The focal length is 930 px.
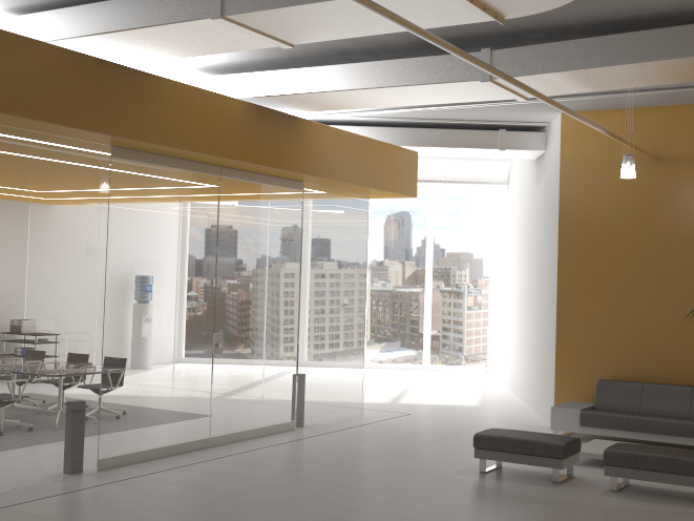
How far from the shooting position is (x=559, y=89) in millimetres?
9507

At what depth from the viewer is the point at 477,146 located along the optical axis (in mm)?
14452

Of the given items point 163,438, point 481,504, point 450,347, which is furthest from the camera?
point 450,347

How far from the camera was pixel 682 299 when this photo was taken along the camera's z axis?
483 inches

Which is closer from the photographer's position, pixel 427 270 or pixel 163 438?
pixel 163 438

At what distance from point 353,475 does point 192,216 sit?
11.2 feet

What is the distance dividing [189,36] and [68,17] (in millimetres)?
1196

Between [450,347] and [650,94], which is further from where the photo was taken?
[450,347]

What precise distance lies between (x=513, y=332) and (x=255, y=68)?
8.25 m

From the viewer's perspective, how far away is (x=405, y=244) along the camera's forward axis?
21360 mm

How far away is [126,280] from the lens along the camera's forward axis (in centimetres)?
979

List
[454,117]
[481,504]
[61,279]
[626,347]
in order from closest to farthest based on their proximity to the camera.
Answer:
[481,504] → [61,279] → [626,347] → [454,117]

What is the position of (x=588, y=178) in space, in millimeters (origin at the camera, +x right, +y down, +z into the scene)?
(3414, -1165, 13009)

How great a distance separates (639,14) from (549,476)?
4.75 metres

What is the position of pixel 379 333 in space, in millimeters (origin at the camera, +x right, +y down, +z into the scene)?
(752, 1670, 21344)

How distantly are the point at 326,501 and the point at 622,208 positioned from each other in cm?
656

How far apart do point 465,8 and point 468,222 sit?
1437 cm

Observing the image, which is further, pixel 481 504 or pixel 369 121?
pixel 369 121

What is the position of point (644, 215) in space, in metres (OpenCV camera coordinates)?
(4.07, -0.61, 12.58)

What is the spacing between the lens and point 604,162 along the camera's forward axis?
12.9 meters

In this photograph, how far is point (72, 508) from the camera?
7.96 metres

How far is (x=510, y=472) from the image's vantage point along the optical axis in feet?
32.5

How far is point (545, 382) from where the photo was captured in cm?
1391
